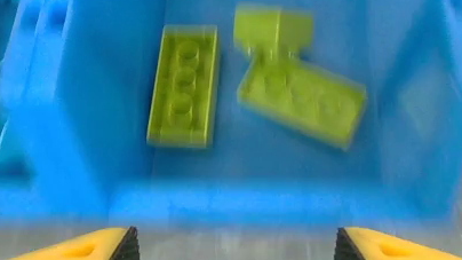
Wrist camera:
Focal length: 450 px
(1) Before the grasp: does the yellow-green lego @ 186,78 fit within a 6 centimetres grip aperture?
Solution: Yes
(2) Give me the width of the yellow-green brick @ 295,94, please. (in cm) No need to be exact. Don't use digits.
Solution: Three centimetres
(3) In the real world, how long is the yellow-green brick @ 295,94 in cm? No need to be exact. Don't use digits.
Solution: Seven centimetres
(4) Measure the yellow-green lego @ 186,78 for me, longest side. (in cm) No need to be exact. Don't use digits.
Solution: Seven centimetres
